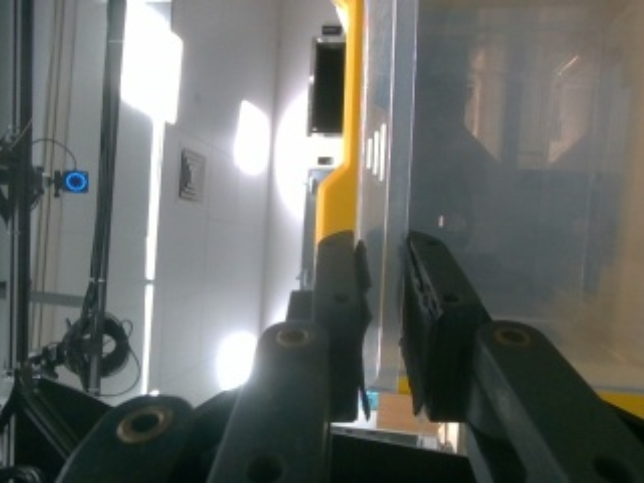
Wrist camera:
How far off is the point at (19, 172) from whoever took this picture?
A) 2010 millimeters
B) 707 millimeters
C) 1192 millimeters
C)
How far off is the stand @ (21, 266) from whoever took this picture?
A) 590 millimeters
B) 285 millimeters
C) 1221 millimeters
C)
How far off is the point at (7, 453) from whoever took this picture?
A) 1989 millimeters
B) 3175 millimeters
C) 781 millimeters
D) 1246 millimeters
D)
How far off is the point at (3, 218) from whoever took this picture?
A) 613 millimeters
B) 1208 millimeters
B)
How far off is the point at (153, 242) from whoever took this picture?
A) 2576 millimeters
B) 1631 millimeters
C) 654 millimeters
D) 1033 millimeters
A)
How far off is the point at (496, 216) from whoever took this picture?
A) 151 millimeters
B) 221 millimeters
A)
